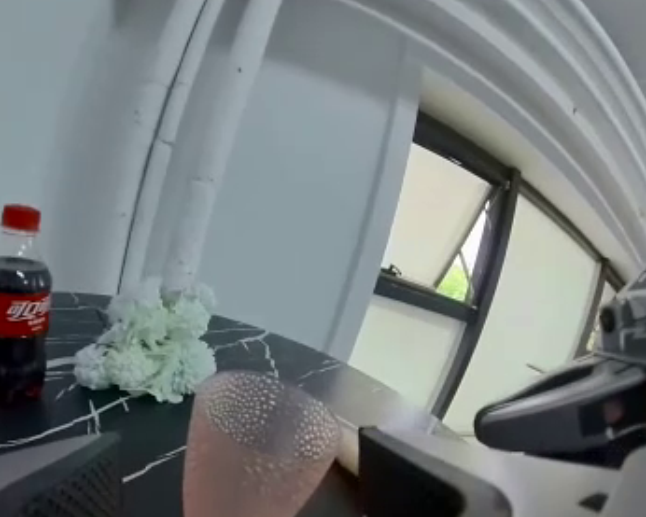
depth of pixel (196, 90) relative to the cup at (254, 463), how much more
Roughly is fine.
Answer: 54 cm.
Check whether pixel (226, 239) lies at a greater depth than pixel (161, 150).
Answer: Yes.
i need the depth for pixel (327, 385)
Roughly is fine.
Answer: 43 cm.
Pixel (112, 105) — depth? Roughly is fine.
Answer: 62 cm.
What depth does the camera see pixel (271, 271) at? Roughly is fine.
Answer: 91 cm.
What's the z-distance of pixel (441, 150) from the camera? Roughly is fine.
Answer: 147 cm.
